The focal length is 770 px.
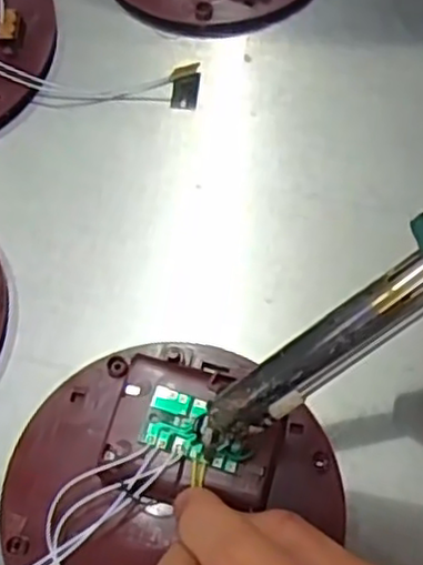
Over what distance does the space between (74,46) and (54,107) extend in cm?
3.3

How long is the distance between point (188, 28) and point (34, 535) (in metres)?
0.236

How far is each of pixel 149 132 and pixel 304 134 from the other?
69 millimetres

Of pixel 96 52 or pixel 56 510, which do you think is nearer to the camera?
pixel 56 510

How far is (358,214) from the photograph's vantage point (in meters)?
0.323

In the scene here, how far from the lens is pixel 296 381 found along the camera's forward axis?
0.229 m

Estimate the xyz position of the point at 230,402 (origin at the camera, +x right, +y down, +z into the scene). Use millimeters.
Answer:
(6, 37, 237)

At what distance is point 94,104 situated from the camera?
35.0cm

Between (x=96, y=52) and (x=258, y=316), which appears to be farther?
(x=96, y=52)

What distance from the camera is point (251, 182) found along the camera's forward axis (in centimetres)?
33.1

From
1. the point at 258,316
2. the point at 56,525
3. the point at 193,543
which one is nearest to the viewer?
the point at 193,543

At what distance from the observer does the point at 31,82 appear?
34.9cm

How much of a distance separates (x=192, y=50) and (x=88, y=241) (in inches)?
4.21

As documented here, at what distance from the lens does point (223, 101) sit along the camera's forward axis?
0.351 meters

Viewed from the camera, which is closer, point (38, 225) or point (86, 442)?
point (86, 442)

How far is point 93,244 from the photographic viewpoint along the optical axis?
0.325 m

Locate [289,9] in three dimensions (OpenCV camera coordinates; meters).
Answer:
(0.036, -0.128, 0.368)

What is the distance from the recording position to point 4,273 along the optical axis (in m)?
0.317

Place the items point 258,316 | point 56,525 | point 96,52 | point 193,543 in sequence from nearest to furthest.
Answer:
1. point 193,543
2. point 56,525
3. point 258,316
4. point 96,52

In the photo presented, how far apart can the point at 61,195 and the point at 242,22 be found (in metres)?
0.119

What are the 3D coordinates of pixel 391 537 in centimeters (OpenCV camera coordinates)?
(9.0, 12.8, 38.2)

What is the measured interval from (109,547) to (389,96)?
22.9 cm

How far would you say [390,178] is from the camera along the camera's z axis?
33.0 cm
